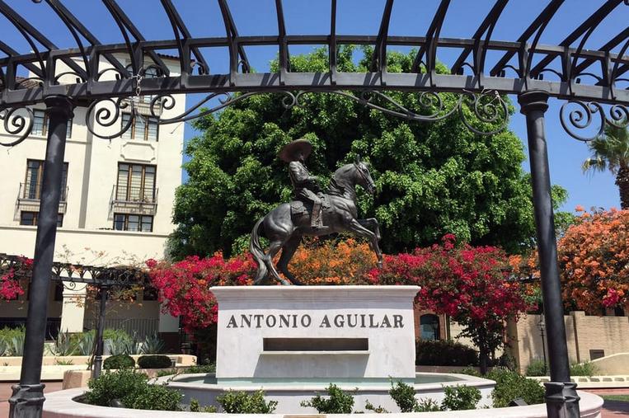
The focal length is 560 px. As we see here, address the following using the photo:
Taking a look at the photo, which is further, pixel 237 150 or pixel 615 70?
pixel 237 150

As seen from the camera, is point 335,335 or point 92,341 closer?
point 335,335

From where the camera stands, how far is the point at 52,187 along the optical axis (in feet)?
20.2

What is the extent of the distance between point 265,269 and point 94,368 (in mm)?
10997

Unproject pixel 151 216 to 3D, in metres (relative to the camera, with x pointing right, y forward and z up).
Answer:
(-10.06, 34.34, -0.46)

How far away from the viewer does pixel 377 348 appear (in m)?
9.05

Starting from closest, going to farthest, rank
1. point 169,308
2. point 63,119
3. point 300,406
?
point 63,119
point 300,406
point 169,308

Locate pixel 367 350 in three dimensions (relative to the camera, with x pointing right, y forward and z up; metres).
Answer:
(0.86, 9.05, -2.30)

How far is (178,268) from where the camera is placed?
22.4 metres

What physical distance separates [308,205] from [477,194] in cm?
1622

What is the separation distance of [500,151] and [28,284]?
25.7 meters

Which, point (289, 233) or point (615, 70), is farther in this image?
point (289, 233)

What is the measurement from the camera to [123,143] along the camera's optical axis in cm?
3431

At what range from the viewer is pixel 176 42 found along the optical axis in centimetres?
662

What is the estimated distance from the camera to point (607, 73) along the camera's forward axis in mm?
6863

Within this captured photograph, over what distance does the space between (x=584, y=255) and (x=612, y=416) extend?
7360 mm

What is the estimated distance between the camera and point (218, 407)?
779cm

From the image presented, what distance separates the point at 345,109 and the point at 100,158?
17.5 meters

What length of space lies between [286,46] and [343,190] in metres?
4.38

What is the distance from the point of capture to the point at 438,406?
7926mm

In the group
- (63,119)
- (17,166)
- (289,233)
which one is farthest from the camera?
(17,166)

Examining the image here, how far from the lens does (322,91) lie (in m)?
6.91

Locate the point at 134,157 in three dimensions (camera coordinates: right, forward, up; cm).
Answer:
(-1109, 3438, 315)
